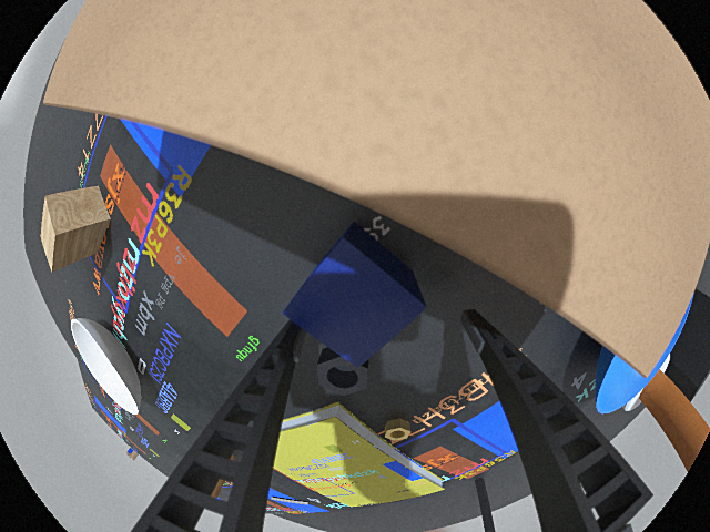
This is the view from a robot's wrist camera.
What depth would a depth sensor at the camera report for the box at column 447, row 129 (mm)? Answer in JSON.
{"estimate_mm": 20}
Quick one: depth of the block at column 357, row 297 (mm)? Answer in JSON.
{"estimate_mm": 77}
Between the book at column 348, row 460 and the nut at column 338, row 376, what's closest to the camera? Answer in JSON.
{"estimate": "nut"}
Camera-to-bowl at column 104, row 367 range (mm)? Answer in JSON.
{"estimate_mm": 165}
